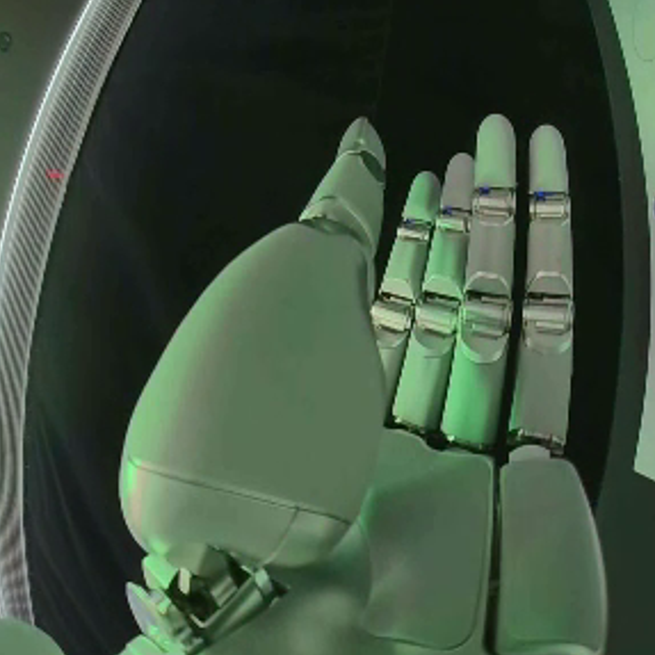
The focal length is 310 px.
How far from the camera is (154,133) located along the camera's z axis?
705 millimetres

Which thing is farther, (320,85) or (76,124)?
(76,124)

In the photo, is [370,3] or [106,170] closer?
[370,3]

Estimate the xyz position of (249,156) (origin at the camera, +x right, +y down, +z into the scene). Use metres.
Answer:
(-0.158, -0.270, 0.572)

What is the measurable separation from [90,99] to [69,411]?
96.7cm

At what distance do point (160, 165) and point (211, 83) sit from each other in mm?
212

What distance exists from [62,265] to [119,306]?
418 mm

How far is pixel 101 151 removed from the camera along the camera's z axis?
0.812 metres

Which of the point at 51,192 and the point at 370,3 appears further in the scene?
the point at 51,192

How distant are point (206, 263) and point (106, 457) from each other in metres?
0.484

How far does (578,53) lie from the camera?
0.383 meters

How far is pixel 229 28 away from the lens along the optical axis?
2.130 ft

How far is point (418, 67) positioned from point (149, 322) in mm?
693

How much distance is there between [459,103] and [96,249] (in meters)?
0.953

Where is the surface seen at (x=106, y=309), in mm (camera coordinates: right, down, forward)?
(-571, -12, 695)

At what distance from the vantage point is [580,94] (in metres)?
0.390

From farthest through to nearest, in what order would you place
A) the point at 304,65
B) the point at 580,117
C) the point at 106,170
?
1. the point at 106,170
2. the point at 304,65
3. the point at 580,117

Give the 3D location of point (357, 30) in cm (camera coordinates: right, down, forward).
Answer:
(6.2, -48.2, 51.3)

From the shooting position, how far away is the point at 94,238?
2.477 feet

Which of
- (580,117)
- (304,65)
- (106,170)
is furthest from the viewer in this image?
(106,170)

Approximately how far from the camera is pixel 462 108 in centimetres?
43.2

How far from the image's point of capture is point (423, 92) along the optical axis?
45.7 cm

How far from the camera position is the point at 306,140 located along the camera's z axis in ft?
1.734
